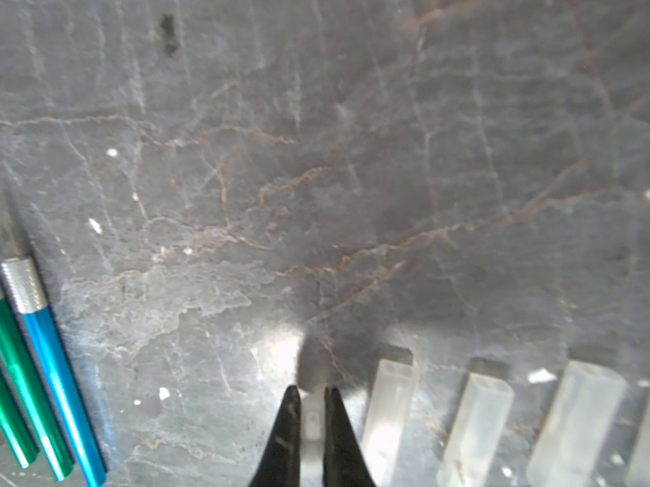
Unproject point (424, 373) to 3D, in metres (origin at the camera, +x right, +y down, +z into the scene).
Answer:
(0.032, 0.040, 0.090)

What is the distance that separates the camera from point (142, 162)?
0.272 ft

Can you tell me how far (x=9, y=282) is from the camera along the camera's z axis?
9.7 centimetres

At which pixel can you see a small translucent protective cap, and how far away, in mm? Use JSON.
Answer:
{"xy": [311, 415], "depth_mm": 100}

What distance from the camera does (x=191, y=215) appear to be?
3.38 inches

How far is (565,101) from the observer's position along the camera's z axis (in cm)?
6.5

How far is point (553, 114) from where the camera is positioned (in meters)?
0.066

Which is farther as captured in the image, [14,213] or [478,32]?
[14,213]

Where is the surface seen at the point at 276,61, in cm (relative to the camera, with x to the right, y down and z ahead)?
(-1.3, -4.4, 7.0)

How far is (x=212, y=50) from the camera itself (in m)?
0.071

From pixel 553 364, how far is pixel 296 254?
0.082 m

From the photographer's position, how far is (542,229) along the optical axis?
0.073m

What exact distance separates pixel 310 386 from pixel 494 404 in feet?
0.197

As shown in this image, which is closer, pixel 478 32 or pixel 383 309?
pixel 478 32

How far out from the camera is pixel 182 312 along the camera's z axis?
3.84 inches

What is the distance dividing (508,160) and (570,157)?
0.013 metres

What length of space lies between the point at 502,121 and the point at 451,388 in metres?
0.075
